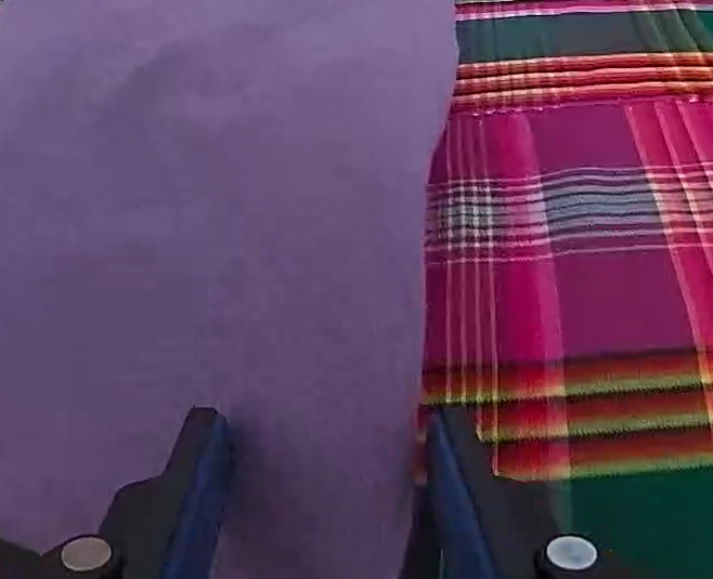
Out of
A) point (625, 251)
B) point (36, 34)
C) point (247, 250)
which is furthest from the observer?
point (36, 34)

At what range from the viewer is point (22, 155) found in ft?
0.551

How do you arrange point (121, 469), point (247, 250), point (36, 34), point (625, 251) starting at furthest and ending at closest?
point (36, 34) → point (625, 251) → point (247, 250) → point (121, 469)

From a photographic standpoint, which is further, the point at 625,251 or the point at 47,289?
the point at 625,251

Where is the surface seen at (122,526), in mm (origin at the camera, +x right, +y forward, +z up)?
(-32, 85, -33)

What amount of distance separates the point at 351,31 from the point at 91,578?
0.535 ft

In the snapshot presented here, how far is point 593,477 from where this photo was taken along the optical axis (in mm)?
133

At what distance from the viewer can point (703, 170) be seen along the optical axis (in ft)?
0.595

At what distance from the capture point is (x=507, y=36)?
0.247 metres

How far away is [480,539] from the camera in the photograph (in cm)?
8.5

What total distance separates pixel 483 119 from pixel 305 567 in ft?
0.517

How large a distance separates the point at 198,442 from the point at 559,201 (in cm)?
12.6

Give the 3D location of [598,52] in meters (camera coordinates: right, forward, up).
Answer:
(0.093, 0.229, 0.088)

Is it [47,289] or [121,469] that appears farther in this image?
[47,289]

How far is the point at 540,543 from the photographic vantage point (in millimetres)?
83

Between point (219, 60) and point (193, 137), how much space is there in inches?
1.31

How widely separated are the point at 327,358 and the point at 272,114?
0.227 ft

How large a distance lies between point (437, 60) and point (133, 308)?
10.6cm

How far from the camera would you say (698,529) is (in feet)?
0.390

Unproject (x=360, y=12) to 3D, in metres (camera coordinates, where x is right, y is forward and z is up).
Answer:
(0.002, 0.196, 0.087)

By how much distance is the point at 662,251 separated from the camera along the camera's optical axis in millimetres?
166

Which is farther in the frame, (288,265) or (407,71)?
(407,71)

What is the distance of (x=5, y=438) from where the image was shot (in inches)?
4.84
